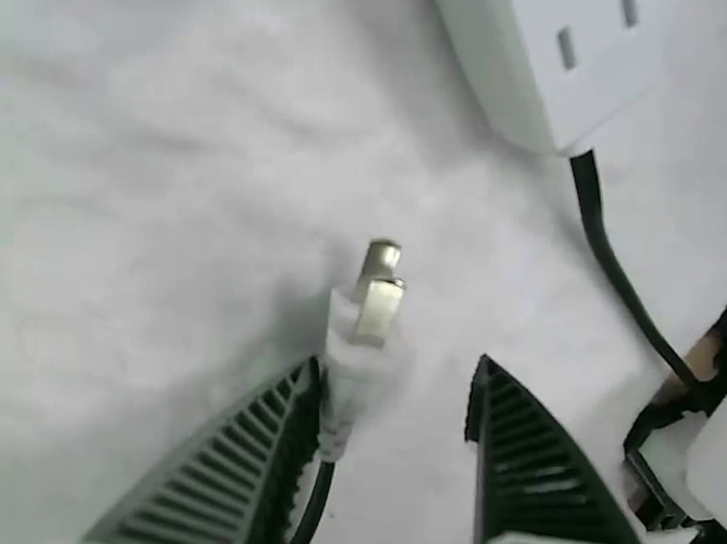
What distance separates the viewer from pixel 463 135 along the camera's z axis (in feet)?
0.362

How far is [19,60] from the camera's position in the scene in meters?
0.077

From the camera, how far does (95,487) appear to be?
0.385 feet

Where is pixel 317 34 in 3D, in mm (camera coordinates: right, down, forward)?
(-7, -38, 91)

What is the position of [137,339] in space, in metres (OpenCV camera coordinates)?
(-0.042, 0.013, 0.105)

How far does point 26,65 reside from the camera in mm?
78

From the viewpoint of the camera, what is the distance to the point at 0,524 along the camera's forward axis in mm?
113

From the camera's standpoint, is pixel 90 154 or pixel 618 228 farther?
pixel 618 228

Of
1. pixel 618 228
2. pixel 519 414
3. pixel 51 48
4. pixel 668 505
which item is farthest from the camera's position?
pixel 668 505

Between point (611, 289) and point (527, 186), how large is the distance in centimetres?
4.7

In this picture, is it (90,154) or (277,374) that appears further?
(277,374)

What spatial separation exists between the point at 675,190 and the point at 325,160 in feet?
0.302

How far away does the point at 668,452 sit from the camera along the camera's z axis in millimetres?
188

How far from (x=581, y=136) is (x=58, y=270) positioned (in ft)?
0.295

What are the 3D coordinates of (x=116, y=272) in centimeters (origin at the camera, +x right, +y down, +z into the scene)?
(-4.2, 0.0, 9.7)

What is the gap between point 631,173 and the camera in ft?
0.435

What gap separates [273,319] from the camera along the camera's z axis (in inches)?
4.49

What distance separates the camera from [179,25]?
83 millimetres

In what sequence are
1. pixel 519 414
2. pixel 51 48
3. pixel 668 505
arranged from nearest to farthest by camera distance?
pixel 51 48 → pixel 519 414 → pixel 668 505

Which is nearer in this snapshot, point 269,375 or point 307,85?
point 307,85

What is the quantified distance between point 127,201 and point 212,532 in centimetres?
5.3

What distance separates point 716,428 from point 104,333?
0.163 meters

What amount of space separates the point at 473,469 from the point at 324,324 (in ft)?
0.258
